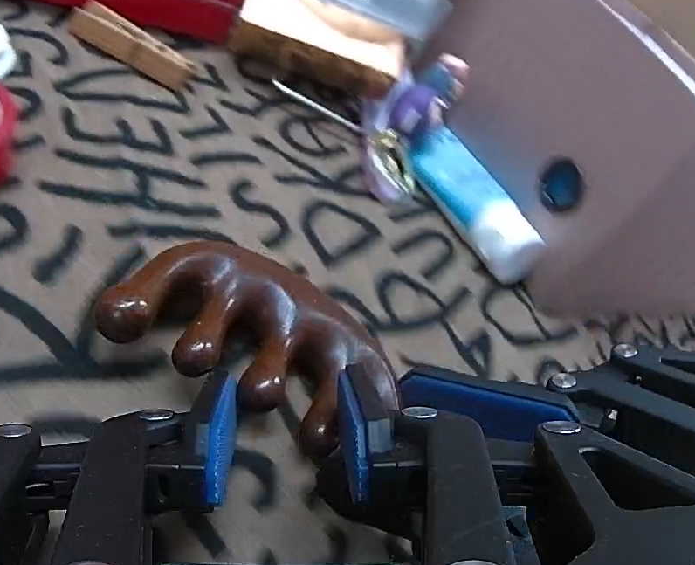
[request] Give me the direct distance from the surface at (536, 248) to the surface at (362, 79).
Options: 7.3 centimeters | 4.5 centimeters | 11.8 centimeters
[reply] 11.8 centimeters
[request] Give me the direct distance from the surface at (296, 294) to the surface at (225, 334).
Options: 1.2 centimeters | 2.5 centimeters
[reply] 2.5 centimeters
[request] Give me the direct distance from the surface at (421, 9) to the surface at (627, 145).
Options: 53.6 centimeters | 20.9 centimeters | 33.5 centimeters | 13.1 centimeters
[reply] 13.1 centimeters
